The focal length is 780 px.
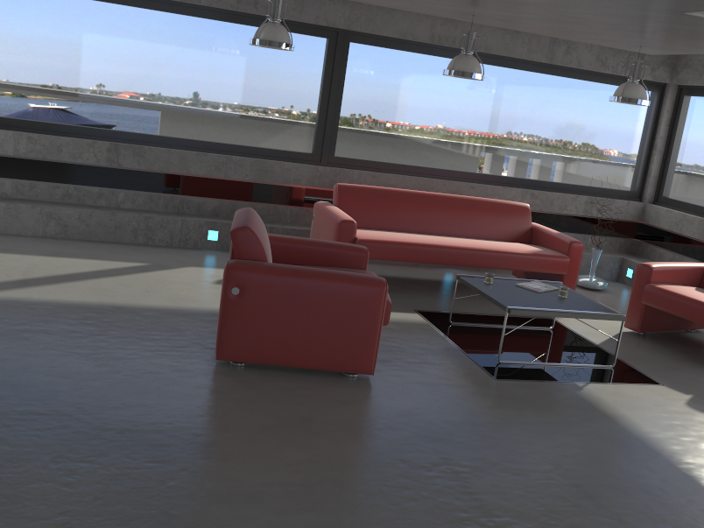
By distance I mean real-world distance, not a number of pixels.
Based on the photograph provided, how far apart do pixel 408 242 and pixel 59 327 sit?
10.8 feet

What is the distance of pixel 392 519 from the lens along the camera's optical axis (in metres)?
3.43

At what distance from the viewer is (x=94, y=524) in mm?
3075

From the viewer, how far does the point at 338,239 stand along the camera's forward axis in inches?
280

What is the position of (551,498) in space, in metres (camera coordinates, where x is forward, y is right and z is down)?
(3.84, 0.97, 1.15)

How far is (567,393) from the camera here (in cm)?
535

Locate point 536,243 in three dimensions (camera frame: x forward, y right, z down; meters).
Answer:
(8.40, 1.99, -0.22)

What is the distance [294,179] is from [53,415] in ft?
16.3

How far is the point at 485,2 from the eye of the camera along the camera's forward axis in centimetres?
607

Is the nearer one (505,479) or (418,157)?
(505,479)

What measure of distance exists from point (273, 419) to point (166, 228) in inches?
164

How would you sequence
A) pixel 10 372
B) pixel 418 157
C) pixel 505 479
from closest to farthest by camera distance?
pixel 505 479 < pixel 10 372 < pixel 418 157

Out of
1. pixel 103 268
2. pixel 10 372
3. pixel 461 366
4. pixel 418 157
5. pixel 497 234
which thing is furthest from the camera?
pixel 418 157

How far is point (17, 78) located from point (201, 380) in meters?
4.62

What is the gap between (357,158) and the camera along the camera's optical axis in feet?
28.9

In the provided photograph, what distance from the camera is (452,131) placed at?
29.7 ft

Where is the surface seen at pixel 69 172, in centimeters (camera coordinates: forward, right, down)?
(786, -287, -93)

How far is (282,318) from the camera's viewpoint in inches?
192

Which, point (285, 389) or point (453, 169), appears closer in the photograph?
point (285, 389)

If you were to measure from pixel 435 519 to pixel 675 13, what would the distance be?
3.88 metres

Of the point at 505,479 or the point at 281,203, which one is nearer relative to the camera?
the point at 505,479

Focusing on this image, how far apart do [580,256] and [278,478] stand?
5109 mm

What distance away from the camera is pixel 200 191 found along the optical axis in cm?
827
